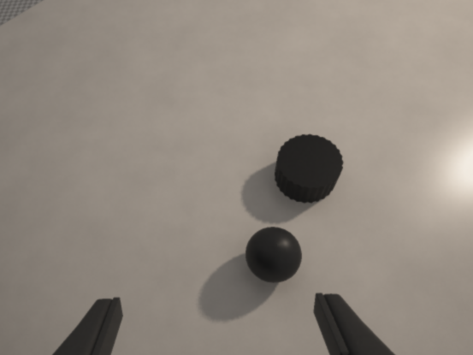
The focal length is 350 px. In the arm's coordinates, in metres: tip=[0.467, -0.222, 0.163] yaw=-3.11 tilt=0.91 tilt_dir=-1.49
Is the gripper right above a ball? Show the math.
Ball: pixel (273, 254)
Where the gripper would land, going straight down: (232, 351)
Error right in the image ≈ 0.033 m
Error up in the image ≈ 0.060 m
Image right, in the arm's axes = (cos(yaw), sin(yaw)) = (cos(-3.11), sin(-3.11)) = (-1.000, -0.032)
Image up, in the arm's axes = (-sin(yaw), cos(yaw)) = (0.032, -1.000)
Move = error right × image right + error up × image up = 0.033 × (-1.000, -0.032) + 0.060 × (0.032, -1.000) = (-0.031, -0.061) m
Target = tip + move = (0.467, -0.222) + (-0.031, -0.061) = (0.436, -0.283) m
Length of the move = √((-0.031)² + (-0.061)²) = 0.068 m
Lined up (within 0.02 m)? 0.068 ≥ 0.02, so no
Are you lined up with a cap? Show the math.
Cap: pixel (308, 168)
Where the gripper would land, going straight down: (232, 351)
Error right in the image ≈ 0.071 m
Error up in the image ≈ 0.139 m
Image right, in the arm's axes = (cos(yaw), sin(yaw)) = (cos(-3.11), sin(-3.11)) = (-1.000, -0.032)
Image up, in the arm's axes = (-sin(yaw), cos(yaw)) = (0.032, -1.000)
Move = error right × image right + error up × image up = 0.071 × (-1.000, -0.032) + 0.139 × (0.032, -1.000) = (-0.067, -0.141) m
Target = tip + move = (0.467, -0.222) + (-0.067, -0.141) = (0.400, -0.363) m
Length of the move = √((-0.067)² + (-0.141)²) = 0.156 m
Lined up (within 0.02 m)? 0.156 ≥ 0.02, so no
